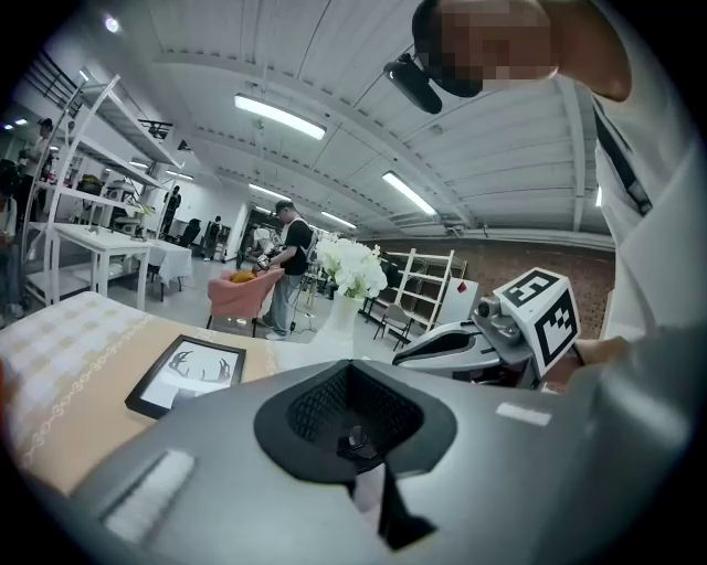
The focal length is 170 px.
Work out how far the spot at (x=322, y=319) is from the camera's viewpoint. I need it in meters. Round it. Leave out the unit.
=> 3.15
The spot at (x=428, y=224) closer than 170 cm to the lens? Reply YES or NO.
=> NO
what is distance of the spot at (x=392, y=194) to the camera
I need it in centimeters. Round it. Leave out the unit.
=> 343
